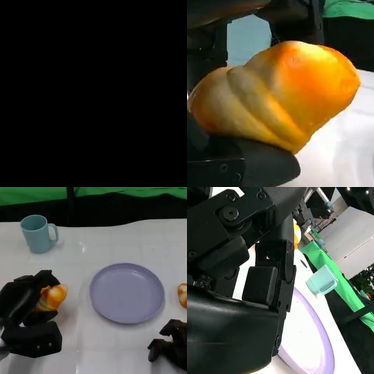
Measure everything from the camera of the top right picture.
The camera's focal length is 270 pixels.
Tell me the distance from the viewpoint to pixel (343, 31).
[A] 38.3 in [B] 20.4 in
B
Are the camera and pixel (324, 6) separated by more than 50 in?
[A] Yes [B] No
B
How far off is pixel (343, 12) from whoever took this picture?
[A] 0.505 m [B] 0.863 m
A
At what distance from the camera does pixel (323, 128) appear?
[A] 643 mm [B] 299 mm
B
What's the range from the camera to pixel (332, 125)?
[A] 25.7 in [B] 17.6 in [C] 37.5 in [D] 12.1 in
D
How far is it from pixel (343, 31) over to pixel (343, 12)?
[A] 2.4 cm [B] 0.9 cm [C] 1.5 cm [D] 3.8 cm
D
